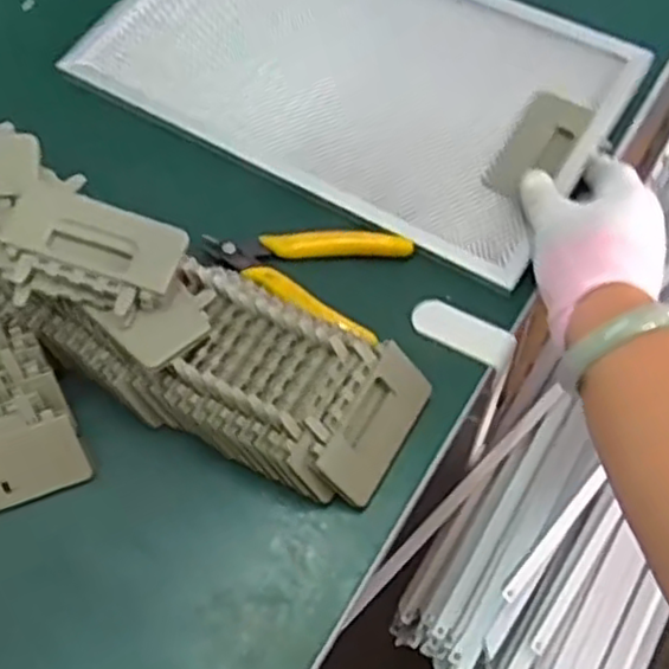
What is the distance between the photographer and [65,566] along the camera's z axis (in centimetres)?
43.8

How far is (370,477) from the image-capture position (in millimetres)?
444

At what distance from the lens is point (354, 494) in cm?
43.6

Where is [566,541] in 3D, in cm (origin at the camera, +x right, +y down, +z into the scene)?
(15.7, 14.2, 53.8)

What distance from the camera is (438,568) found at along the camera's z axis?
564 millimetres

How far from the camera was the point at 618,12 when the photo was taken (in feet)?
2.984

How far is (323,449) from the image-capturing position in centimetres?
42.6

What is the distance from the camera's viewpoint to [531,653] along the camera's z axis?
507 mm

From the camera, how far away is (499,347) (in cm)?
49.0

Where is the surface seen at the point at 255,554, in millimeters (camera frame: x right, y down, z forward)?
(-43, 122, 437)

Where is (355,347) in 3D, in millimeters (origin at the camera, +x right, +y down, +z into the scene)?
(12, 11, 453)

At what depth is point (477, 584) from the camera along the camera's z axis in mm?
554
